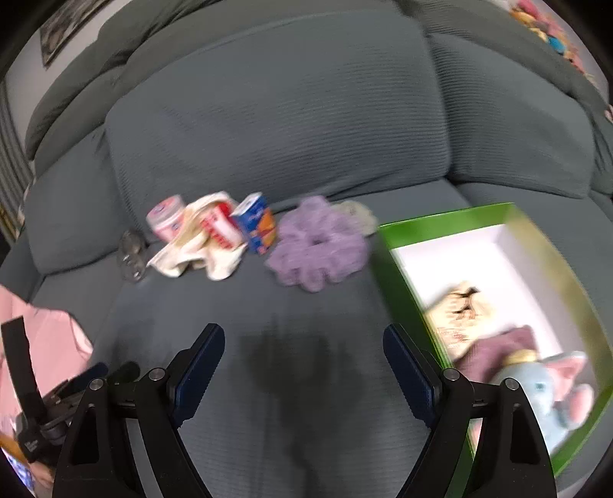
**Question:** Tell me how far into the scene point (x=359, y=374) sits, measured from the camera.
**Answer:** 18.8 cm

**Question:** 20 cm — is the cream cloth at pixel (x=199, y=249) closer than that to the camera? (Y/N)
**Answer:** N

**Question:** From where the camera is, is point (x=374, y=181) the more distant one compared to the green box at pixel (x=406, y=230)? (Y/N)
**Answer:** Y

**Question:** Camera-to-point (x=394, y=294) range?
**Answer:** 20.0 cm

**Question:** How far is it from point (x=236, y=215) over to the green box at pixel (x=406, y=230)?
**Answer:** 20.3 cm

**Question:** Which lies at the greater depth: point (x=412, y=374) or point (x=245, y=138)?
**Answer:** point (x=245, y=138)

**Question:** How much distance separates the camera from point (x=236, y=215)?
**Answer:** 29.1 cm

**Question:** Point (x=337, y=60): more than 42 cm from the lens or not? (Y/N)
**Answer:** N

